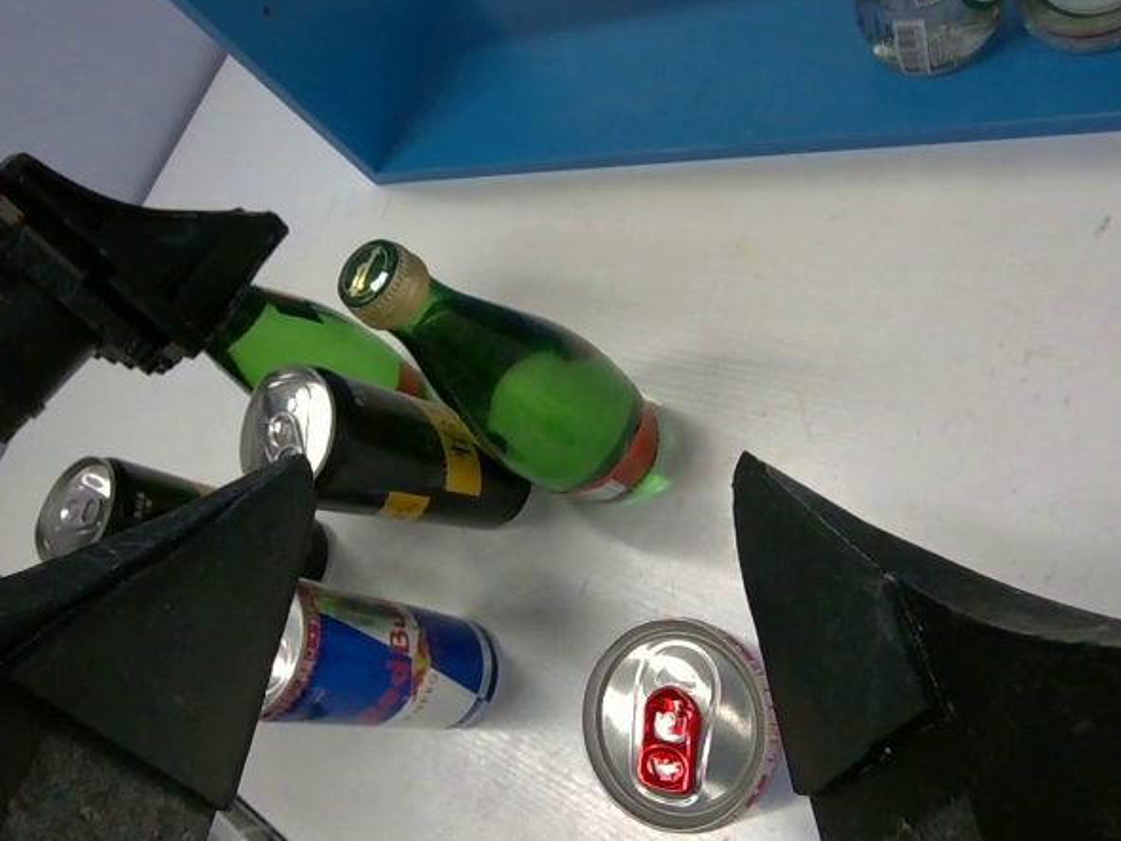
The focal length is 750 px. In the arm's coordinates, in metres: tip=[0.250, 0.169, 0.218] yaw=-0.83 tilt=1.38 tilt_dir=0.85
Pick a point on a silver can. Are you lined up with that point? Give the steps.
Silver can: at (679, 731)
Spot straight below the gripper: (790, 624)
Error right in the image ≈ -0.001 m
Error up in the image ≈ -0.044 m
Image right, in the arm's axes = (cos(yaw), sin(yaw)) = (cos(-0.83), sin(-0.83)) = (0.675, -0.738)
Image up, in the arm's axes = (-sin(yaw), cos(yaw)) = (0.738, 0.675)
Move = error right × image right + error up × image up = -0.001 × (0.675, -0.738) + (-0.044) × (0.738, 0.675) = (-0.033, -0.029) m
Goal = tip + move = (0.250, 0.169) + (-0.033, -0.029) = (0.217, 0.140) m
Length of the move = √((-0.033)² + (-0.029)²) = 0.044 m
Lined up (within 0.02 m)? 0.044 ≥ 0.02, so no
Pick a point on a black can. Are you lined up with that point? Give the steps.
Black can: at (389, 452)
Spot straight below the gripper: (790, 624)
Error right in the image ≈ -0.122 m
Error up in the image ≈ 0.060 m
Image right, in the arm's axes = (cos(yaw), sin(yaw)) = (cos(-0.83), sin(-0.83)) = (0.675, -0.738)
Image up, in the arm's axes = (-sin(yaw), cos(yaw)) = (0.738, 0.675)
Move = error right × image right + error up × image up = -0.122 × (0.675, -0.738) + 0.060 × (0.738, 0.675) = (-0.038, 0.131) m
Goal = tip + move = (0.250, 0.169) + (-0.038, 0.131) = (0.212, 0.300) m
Length of the move = √((-0.038)² + 0.131²) = 0.136 m
Lined up (within 0.02 m)? 0.136 ≥ 0.02, so no
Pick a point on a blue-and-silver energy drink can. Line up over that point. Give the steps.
Blue-and-silver energy drink can: at (361, 659)
Spot straight below the gripper: (790, 624)
Error right in the image ≈ -0.141 m
Error up in the image ≈ -0.016 m
Image right, in the arm's axes = (cos(yaw), sin(yaw)) = (cos(-0.83), sin(-0.83)) = (0.675, -0.738)
Image up, in the arm's axes = (-sin(yaw), cos(yaw)) = (0.738, 0.675)
Move = error right × image right + error up × image up = -0.141 × (0.675, -0.738) + (-0.016) × (0.738, 0.675) = (-0.107, 0.093) m
Goal = tip + move = (0.250, 0.169) + (-0.107, 0.093) = (0.143, 0.262) m
Length of the move = √((-0.107)² + 0.093²) = 0.142 m
Lined up before moving (within 0.02 m)? 0.142 ≥ 0.02, so no
